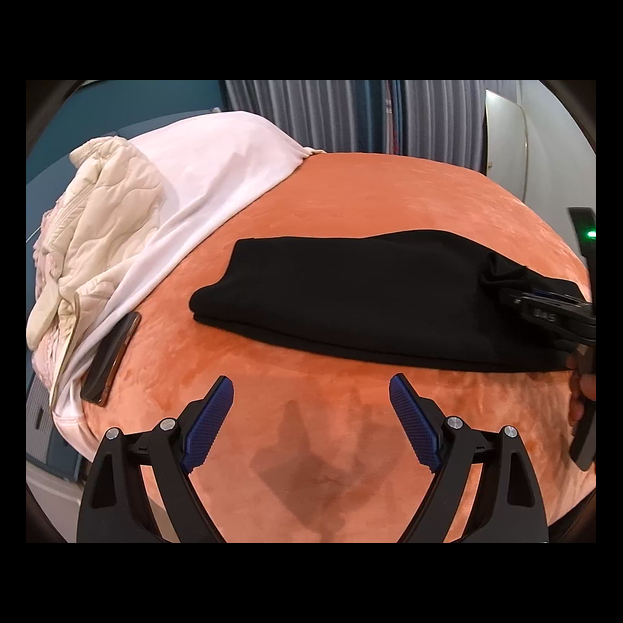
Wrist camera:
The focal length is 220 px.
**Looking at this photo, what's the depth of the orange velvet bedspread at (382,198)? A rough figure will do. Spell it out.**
forty-three centimetres

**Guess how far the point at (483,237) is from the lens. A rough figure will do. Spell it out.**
twenty-nine centimetres

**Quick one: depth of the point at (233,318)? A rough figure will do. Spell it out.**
nineteen centimetres

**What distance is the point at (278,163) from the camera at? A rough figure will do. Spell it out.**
sixty-three centimetres

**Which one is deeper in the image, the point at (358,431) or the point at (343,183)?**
the point at (343,183)

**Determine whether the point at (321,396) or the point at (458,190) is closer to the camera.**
the point at (321,396)

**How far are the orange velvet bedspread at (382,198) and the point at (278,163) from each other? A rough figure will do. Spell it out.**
forty-three centimetres

